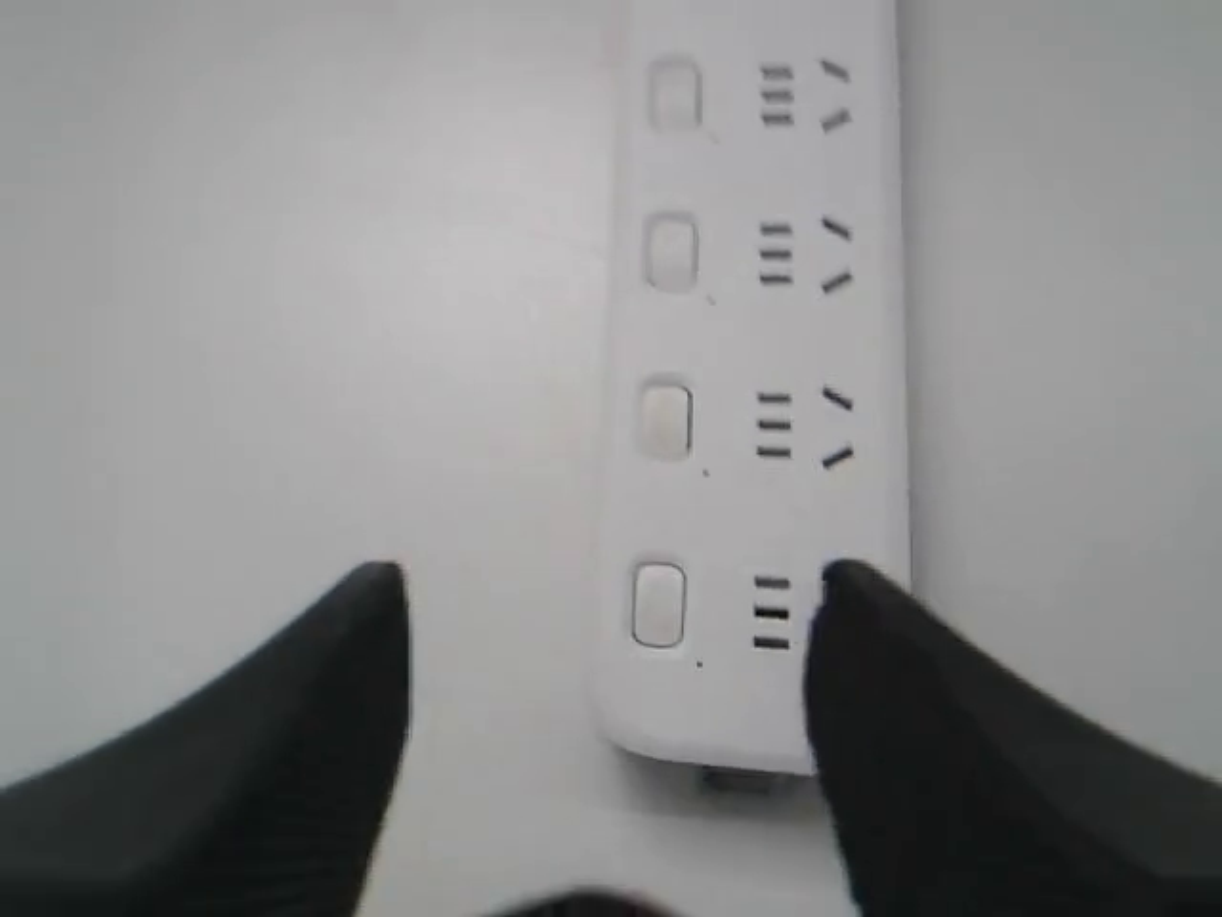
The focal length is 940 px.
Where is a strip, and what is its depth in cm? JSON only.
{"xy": [764, 383], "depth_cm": 23.4}
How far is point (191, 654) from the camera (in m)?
0.258
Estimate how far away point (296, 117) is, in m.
0.298
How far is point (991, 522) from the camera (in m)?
0.244
